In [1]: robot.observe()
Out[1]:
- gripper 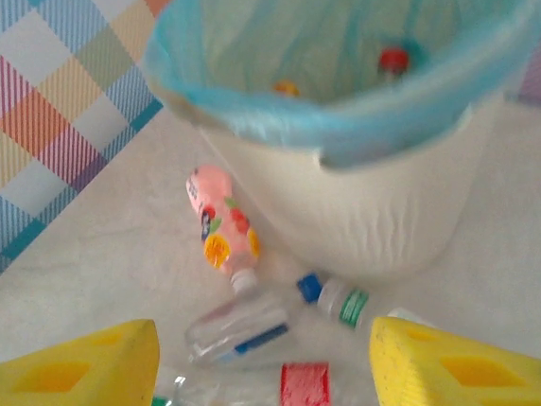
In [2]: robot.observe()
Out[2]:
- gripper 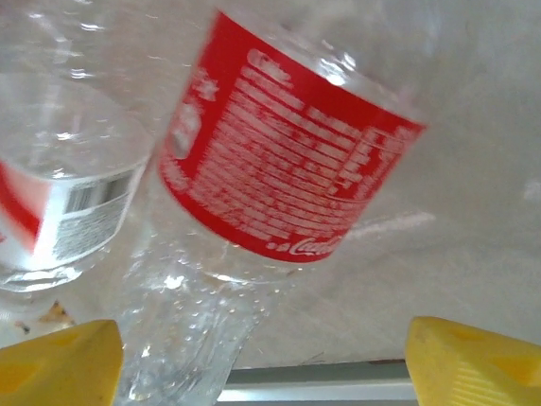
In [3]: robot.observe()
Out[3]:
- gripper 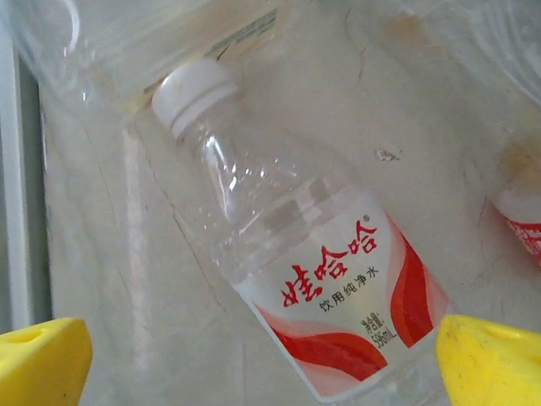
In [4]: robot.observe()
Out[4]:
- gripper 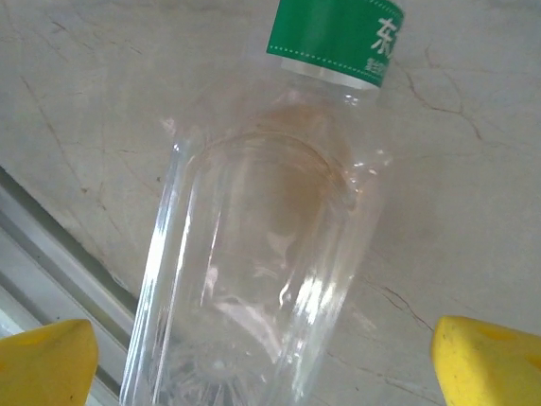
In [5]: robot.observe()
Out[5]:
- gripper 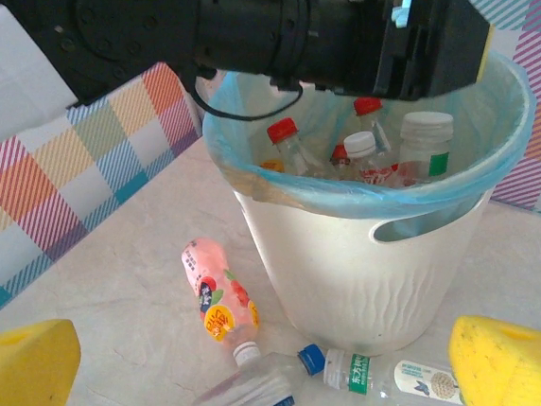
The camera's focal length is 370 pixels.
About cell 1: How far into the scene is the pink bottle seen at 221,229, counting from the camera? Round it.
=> 46 cm
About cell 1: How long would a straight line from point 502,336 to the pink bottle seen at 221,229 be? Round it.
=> 32 cm
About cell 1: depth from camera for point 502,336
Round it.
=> 37 cm
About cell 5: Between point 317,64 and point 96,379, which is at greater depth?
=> point 96,379
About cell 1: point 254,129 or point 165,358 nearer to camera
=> point 254,129
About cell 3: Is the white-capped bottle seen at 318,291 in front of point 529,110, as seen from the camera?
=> yes
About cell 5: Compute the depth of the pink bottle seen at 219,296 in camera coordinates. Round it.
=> 47 cm
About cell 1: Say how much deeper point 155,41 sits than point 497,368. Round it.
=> 20 cm
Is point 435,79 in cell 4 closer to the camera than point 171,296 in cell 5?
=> yes
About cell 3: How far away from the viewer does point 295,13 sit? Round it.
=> 17 cm
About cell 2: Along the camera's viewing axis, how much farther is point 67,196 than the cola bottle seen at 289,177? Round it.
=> 4 cm
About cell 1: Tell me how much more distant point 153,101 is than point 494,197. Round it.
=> 35 cm
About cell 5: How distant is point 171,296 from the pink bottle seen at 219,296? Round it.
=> 12 cm
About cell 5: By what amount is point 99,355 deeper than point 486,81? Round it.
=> 19 cm
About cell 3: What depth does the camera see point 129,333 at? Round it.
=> 18 cm
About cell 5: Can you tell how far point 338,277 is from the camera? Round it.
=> 32 cm
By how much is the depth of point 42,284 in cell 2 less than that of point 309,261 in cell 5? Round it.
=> 16 cm
